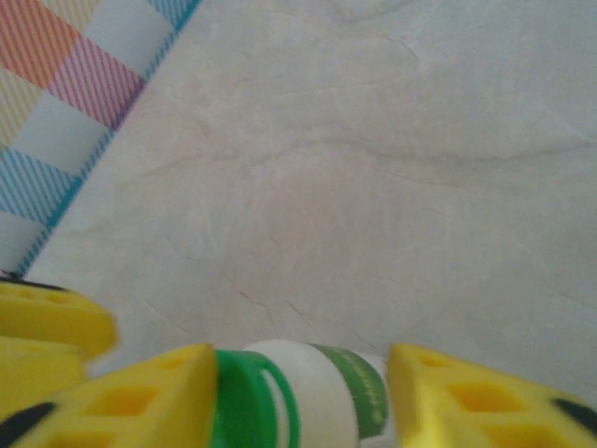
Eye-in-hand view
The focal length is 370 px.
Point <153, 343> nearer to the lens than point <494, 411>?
No.
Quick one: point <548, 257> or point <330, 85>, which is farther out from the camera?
Point <330, 85>.
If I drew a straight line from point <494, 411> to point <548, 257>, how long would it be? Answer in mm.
111 millimeters.
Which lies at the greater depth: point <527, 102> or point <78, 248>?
Point <78, 248>.
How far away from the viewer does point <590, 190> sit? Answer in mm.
153 millimeters.
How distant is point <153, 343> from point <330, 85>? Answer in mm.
238 millimeters.
